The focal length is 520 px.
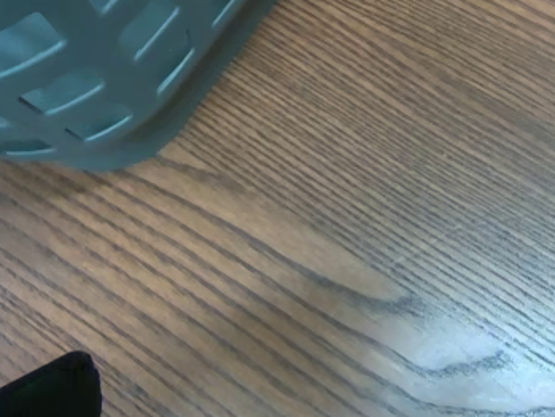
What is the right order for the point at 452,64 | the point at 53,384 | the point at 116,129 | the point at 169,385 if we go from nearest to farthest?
the point at 53,384, the point at 116,129, the point at 169,385, the point at 452,64

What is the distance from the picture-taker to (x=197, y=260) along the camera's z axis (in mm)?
207

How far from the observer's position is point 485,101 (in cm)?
20.7

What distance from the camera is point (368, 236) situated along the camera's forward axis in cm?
19.8

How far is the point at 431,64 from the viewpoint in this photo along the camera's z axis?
21.6 cm

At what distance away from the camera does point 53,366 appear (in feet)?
0.302

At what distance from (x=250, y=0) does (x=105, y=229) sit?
10.8 cm

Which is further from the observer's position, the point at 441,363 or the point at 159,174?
the point at 159,174

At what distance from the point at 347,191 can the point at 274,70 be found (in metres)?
0.065

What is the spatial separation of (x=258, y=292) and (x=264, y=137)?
0.064 meters

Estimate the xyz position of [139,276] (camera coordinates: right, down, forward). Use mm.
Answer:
(-51, 26, 208)

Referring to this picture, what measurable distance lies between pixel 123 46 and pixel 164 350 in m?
0.109

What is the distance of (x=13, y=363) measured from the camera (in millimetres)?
206

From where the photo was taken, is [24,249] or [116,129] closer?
[116,129]

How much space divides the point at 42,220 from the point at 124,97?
0.284 feet

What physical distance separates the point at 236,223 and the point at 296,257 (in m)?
0.028

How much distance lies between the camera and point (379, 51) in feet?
0.729

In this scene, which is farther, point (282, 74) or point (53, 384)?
point (282, 74)

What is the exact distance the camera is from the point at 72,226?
21.9cm

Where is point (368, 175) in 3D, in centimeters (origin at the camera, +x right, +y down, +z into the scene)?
(3.7, -1.3, 20.6)

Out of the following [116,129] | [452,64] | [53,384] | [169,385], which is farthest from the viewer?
[452,64]

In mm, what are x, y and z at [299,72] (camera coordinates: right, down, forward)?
(10, -59, 225)

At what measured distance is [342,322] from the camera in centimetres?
19.0
